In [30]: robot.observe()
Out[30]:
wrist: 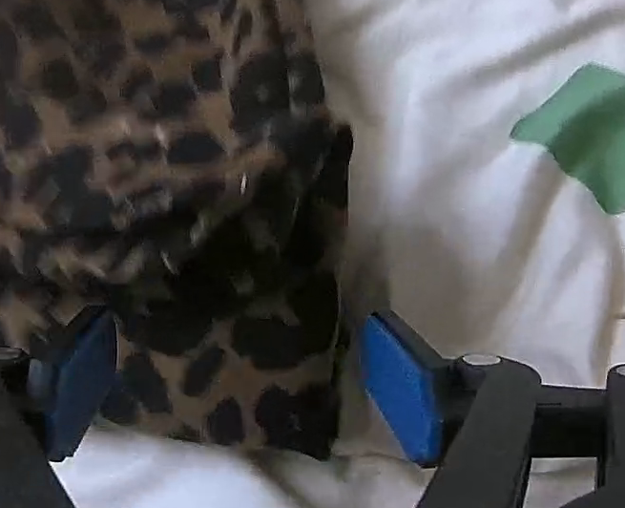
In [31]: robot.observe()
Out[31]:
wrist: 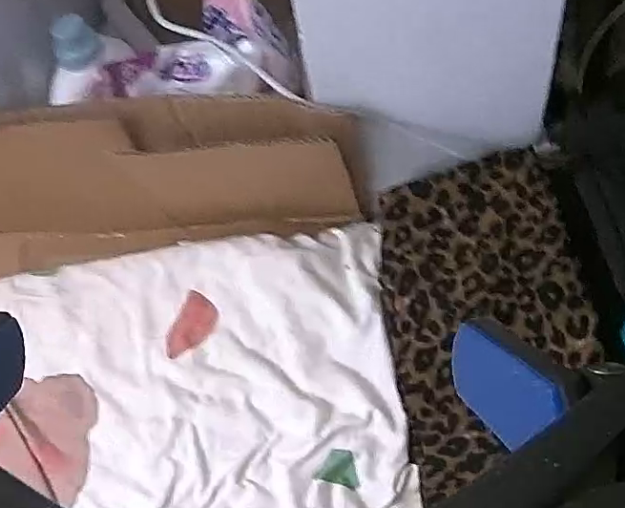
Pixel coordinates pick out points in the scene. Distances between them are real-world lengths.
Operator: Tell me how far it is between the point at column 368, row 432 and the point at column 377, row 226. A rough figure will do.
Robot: 25 centimeters
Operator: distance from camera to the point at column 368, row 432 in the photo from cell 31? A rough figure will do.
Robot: 69 centimeters
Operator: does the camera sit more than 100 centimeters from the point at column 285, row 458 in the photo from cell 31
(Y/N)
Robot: N
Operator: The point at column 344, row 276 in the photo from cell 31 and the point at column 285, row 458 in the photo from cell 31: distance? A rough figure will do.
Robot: 21 centimeters
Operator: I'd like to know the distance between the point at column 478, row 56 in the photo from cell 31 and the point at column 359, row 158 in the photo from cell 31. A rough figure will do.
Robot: 20 centimeters
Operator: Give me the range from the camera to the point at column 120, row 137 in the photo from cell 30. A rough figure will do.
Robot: 23 centimeters
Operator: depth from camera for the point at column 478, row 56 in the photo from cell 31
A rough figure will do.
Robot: 56 centimeters
